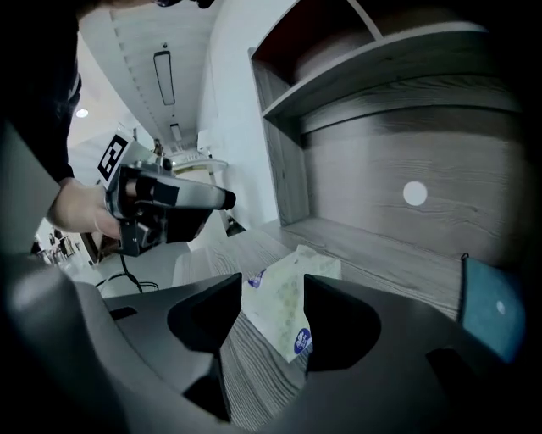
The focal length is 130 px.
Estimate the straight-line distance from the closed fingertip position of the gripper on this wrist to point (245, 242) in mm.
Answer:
253

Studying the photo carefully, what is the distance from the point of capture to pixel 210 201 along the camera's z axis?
126 millimetres

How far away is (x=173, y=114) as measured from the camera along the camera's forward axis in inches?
84.47

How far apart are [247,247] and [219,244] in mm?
101

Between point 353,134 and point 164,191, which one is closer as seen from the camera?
point 164,191

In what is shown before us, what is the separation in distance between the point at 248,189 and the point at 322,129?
27.07 inches

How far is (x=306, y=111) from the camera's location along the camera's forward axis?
29.3 centimetres

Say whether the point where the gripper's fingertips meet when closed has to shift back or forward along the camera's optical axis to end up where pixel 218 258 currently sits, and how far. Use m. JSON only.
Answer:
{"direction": "forward", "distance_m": 0.191}

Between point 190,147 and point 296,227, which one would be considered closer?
point 296,227

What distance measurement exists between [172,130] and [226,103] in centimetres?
301.6

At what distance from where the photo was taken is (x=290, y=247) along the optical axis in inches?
11.57

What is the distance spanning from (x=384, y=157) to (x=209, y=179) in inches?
34.16

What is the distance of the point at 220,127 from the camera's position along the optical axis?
42.61 inches

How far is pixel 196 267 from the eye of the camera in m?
0.268

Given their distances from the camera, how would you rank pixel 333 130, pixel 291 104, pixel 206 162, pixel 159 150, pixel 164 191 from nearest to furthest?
1. pixel 164 191
2. pixel 291 104
3. pixel 333 130
4. pixel 206 162
5. pixel 159 150

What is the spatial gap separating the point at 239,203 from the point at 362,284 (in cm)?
118.5

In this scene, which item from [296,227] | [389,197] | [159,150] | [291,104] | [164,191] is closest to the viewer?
[164,191]

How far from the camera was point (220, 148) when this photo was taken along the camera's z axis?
1.269 m

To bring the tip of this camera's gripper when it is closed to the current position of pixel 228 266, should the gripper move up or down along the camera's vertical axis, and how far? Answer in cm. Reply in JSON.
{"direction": "down", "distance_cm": 6.1}

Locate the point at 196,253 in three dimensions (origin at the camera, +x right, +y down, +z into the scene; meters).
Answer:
(-0.209, 0.111, 0.326)

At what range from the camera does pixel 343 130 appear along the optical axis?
10.11 inches

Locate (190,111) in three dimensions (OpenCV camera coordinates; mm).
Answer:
(-1940, -2509, 2320)

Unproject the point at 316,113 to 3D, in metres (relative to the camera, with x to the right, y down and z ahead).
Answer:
(0.123, -0.273, 0.282)

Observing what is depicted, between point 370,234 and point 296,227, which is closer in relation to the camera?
point 370,234

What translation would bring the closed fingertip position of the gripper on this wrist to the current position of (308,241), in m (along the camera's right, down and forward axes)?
(0.100, 0.013, 0.199)

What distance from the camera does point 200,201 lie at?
0.400 ft

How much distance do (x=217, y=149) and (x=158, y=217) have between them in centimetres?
156.8
